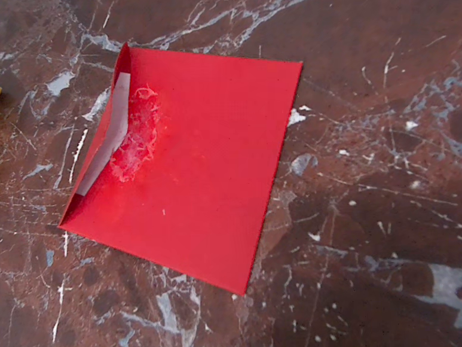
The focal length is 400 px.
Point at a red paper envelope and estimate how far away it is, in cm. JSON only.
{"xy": [176, 180], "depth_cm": 20.8}
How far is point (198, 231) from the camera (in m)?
0.194
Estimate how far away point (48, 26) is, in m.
0.297
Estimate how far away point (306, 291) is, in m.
0.169
